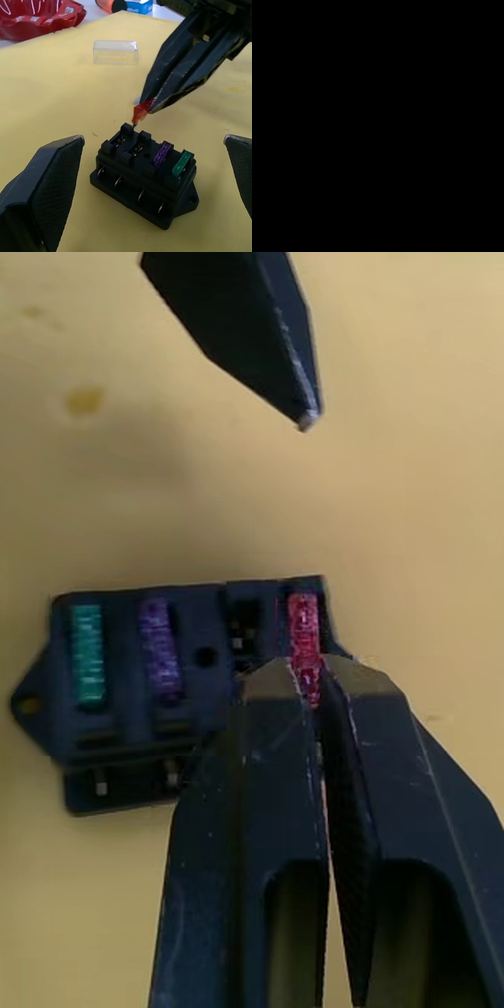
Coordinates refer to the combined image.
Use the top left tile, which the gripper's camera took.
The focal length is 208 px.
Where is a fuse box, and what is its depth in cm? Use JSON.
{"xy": [145, 178], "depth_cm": 13.0}
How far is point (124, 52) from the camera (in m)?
0.310
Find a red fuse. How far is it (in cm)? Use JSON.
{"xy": [140, 112], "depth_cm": 13.7}
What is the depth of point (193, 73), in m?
0.122
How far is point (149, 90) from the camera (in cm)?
13.4
